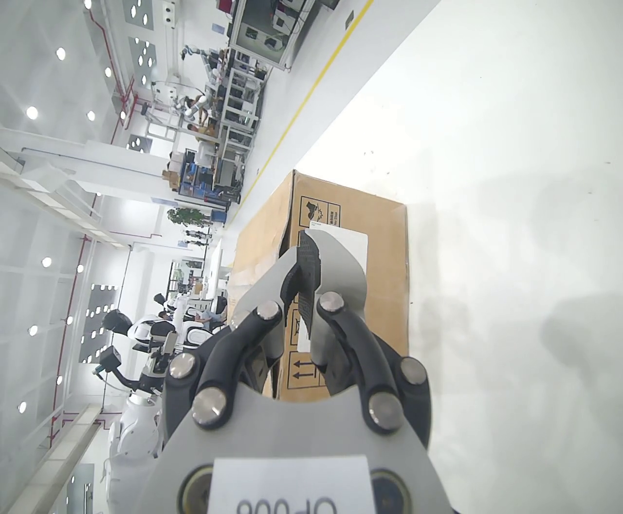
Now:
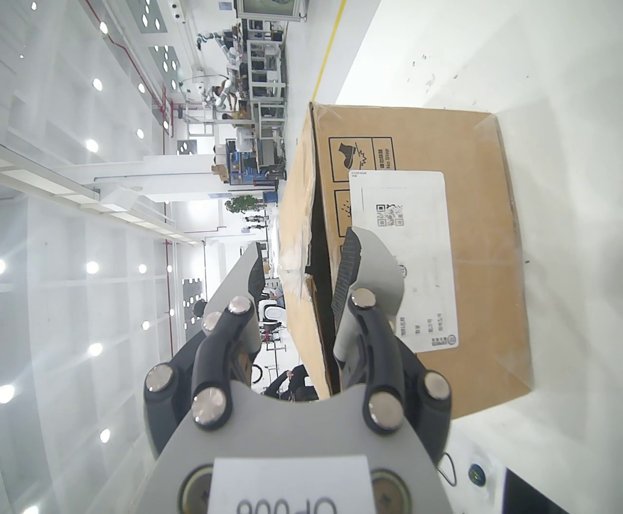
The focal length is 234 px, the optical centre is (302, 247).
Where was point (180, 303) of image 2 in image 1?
[83, 311]
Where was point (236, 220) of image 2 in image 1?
[175, 231]
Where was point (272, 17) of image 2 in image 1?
[260, 57]
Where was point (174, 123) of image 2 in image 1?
[133, 116]
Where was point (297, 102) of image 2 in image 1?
[265, 137]
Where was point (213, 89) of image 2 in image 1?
[186, 99]
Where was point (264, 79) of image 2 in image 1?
[239, 106]
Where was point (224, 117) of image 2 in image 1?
[189, 127]
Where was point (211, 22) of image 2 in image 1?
[200, 38]
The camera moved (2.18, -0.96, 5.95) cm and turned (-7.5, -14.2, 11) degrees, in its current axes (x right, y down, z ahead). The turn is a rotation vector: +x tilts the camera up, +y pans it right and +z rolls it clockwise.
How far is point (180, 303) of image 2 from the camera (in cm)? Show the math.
In image 1: (83, 311)
Lens distortion: too large to triangulate
Estimated depth ~ 774.5 cm
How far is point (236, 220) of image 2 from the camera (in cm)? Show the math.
In image 1: (175, 231)
Lens distortion: small
Corrected for the turn = (175, 231) rotated by (7.5, 14.2, -11) degrees = (238, 220)
Disparity in x = 238 - 236 = 2 px, too small to triangulate
Estimated depth ~ 752.7 cm
